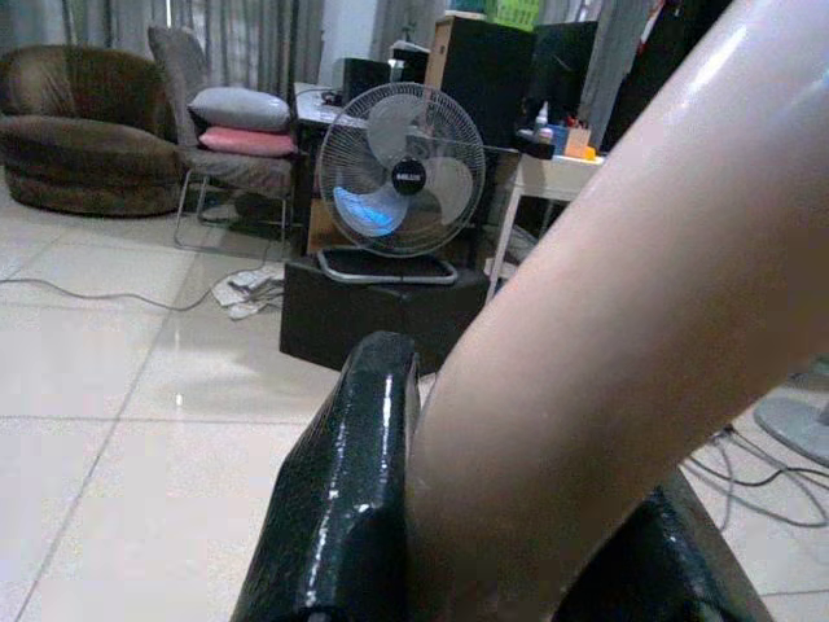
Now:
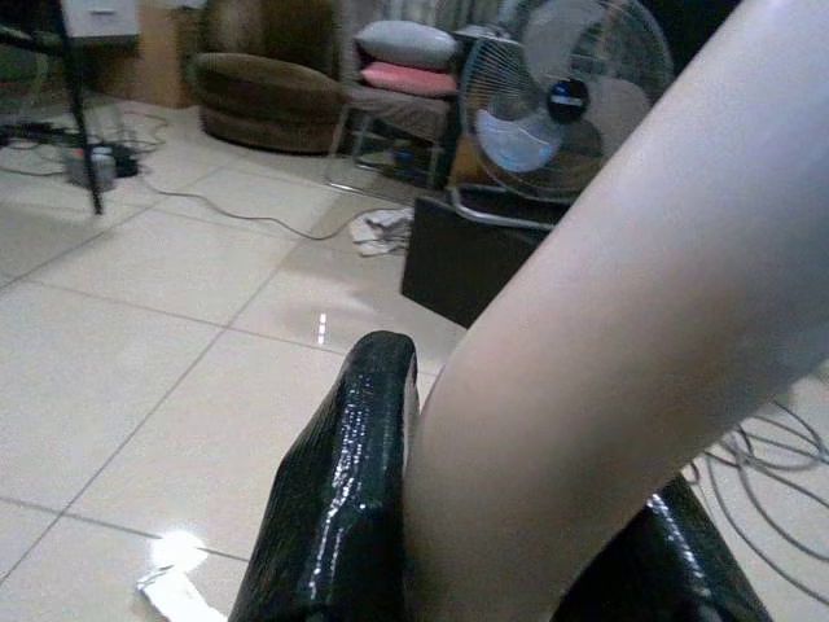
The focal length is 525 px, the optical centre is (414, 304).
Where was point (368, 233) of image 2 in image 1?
[234, 296]
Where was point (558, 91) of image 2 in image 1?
[400, 169]
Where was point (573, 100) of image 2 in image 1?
[413, 176]
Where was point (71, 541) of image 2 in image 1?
out of view
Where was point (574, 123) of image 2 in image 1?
[416, 194]
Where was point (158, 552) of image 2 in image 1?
out of view
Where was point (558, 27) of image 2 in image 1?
[393, 119]
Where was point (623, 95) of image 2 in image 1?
[452, 170]
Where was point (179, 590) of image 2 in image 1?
out of view
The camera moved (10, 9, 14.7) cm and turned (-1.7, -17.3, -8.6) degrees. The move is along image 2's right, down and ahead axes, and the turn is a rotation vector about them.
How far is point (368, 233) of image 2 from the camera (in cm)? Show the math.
In image 1: (234, 296)
Lens distortion: small
Corrected for the turn = (234, 296) rotated by (1.7, 17.3, 8.6) degrees = (403, 267)
Disparity in x = 403 - 368 = 35 px
Pixels from centre = 403 - 414 = -11 px
Depth = (focal length * move right - pixels from centre * move ahead) / disparity = (525 * 10 - (-11) * 14.7) / 35 = (5250 - (-161.7)) / 35 = 5411.7 / 35 = 154.6 cm
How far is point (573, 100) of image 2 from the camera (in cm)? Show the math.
In image 1: (413, 176)
Lens distortion: small
Corrected for the turn = (413, 176) rotated by (1.7, 17.3, 8.6) degrees = (599, 166)
Disparity in y = 166 - 100 = 66 px
Pixels from centre = 166 - 304 = -138 px
Depth = (focal length * move down - pixels from centre * move ahead) / disparity = (525 * 9 - (-138) * 14.7) / 66 = (4725 - (-2028.6)) / 66 = 6753.6 / 66 = 102.3 cm
